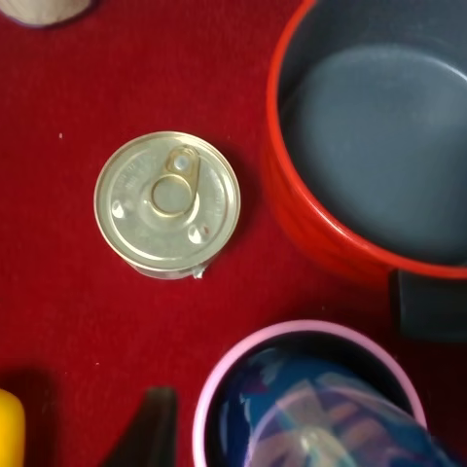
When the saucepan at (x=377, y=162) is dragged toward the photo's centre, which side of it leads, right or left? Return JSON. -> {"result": "left"}
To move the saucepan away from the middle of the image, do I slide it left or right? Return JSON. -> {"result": "right"}
